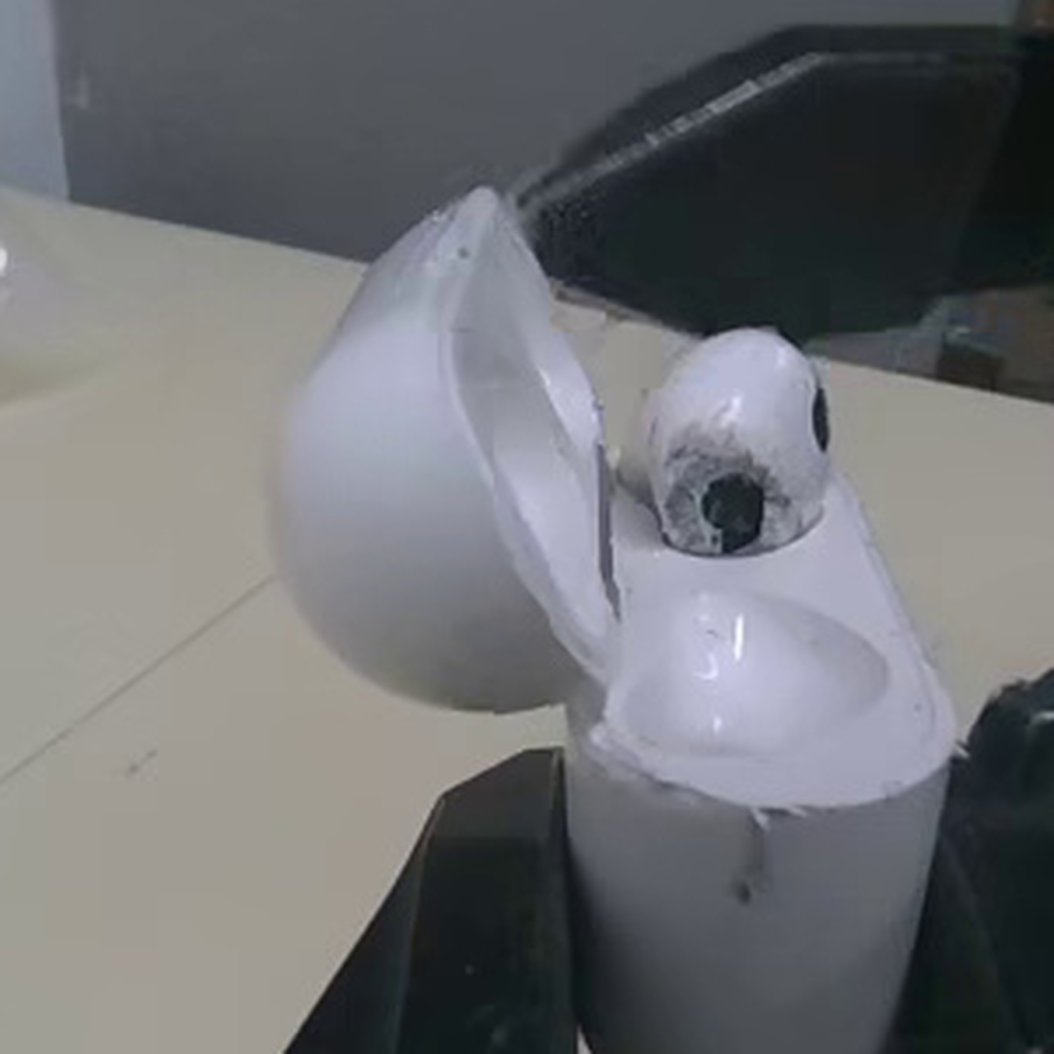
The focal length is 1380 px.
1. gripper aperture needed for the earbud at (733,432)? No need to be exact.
11 mm
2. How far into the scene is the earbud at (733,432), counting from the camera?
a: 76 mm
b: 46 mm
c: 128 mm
a
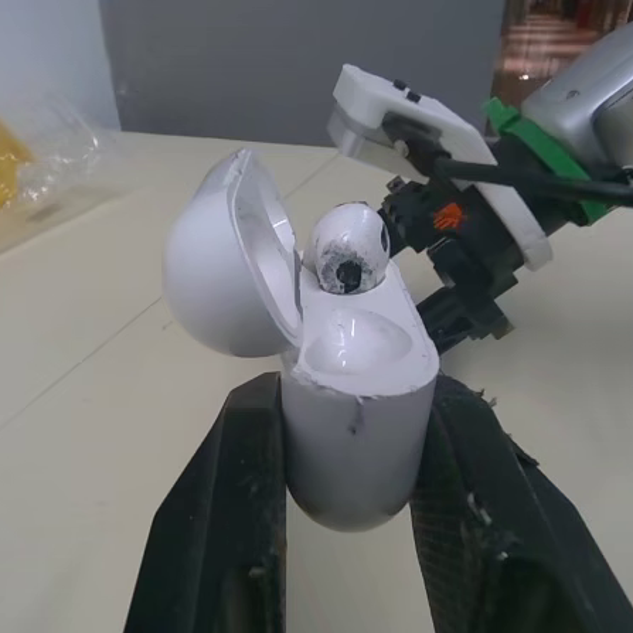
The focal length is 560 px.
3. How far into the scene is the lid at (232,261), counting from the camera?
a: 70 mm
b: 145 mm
a
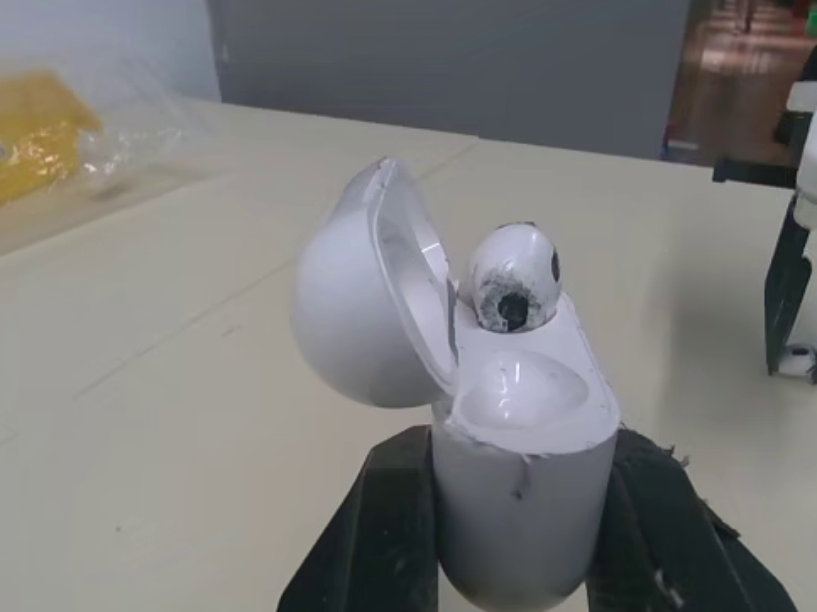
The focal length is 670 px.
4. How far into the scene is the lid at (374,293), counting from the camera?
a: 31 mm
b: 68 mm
b
